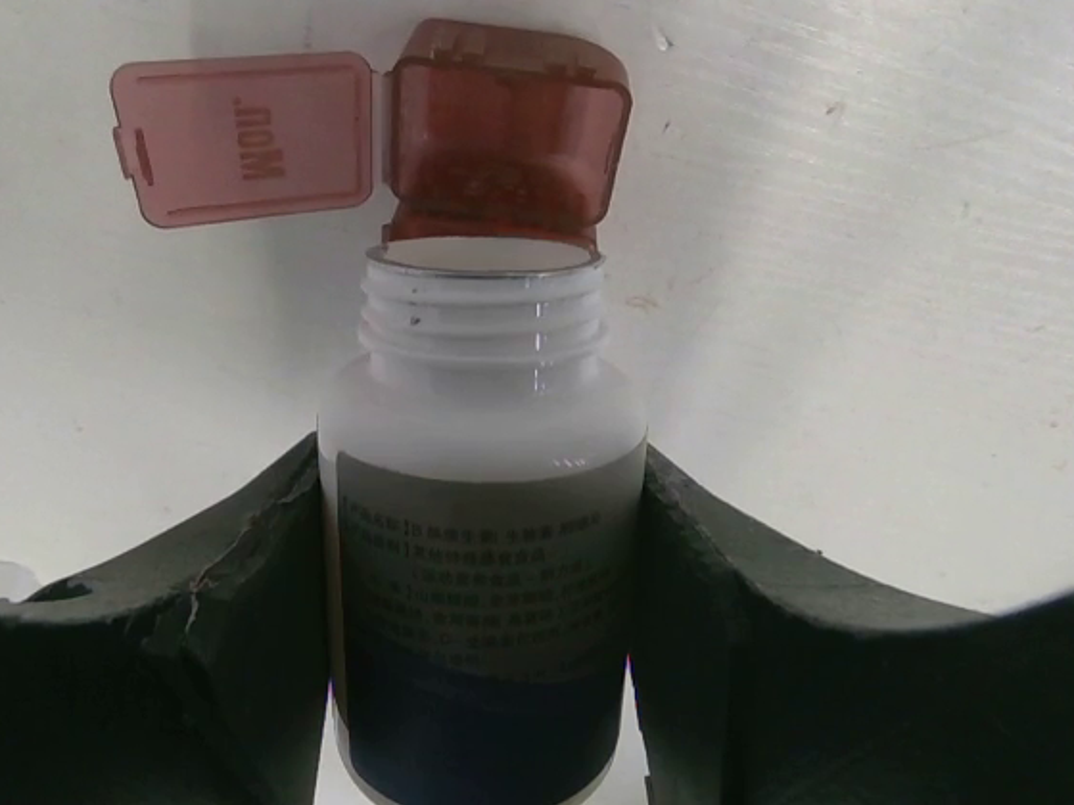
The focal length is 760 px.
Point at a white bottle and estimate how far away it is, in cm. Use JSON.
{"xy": [484, 434], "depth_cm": 9.7}
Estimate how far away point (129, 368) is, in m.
0.203
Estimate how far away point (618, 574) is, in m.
0.110
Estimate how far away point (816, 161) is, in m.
0.143
